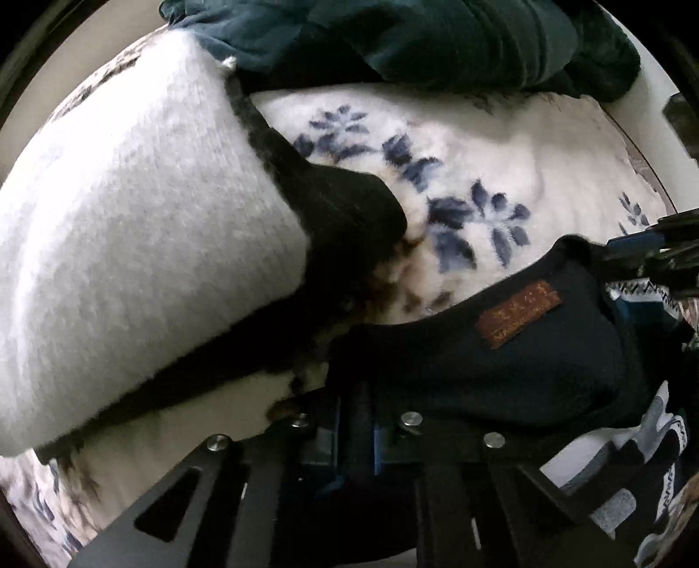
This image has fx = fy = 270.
Q1. Along the viewing direction, how far away is the point at (484,133) in centimeters?
A1. Approximately 13.9 centimetres

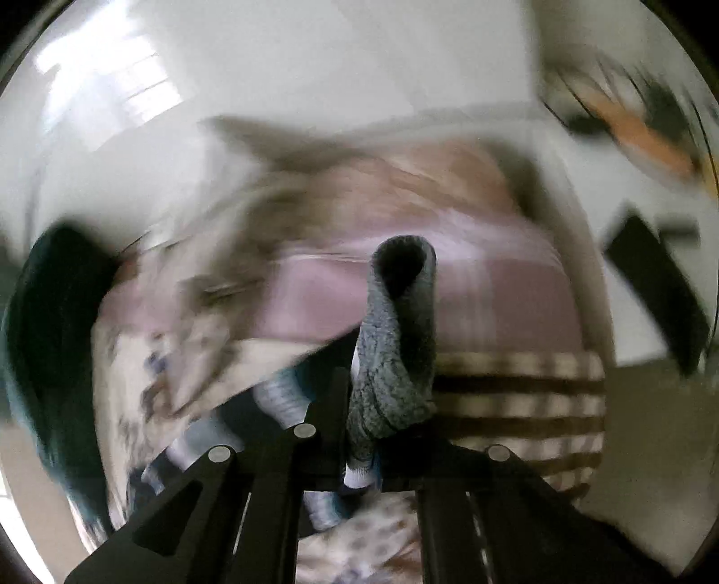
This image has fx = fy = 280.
Q2. Along the viewing direction, how far away is the point at (349,318) in centimeters?
A2. Approximately 22.1 centimetres

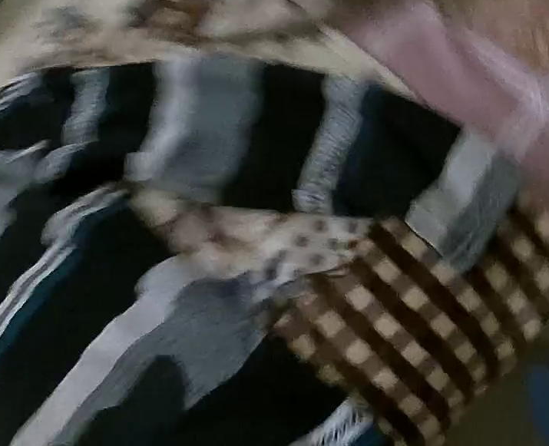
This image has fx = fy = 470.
Q3. Along the viewing direction, how far away is the point at (447,51) in centimeters?
A3. Approximately 28.1 centimetres

